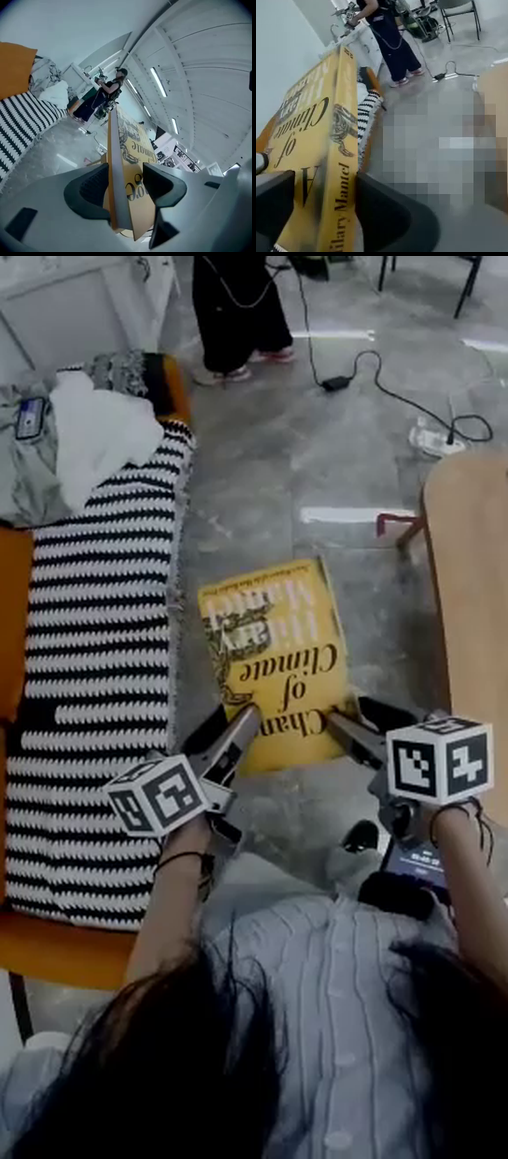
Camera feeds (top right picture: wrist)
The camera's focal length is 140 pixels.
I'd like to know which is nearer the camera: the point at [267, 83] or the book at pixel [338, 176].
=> the book at pixel [338, 176]
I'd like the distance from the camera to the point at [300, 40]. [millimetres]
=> 1167 millimetres
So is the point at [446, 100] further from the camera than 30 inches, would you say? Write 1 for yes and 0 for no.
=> 1
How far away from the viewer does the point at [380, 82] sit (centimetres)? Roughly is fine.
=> 194 centimetres
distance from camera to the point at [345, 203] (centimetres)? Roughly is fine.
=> 9 centimetres
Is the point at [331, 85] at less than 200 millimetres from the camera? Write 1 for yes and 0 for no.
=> 1
